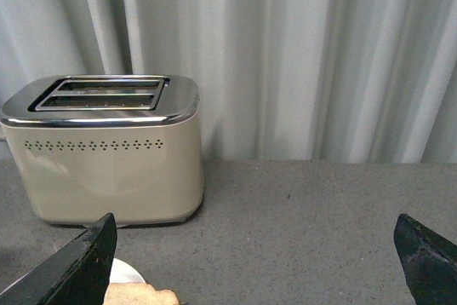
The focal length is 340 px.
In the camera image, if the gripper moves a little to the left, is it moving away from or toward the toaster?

toward

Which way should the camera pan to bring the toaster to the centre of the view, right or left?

left

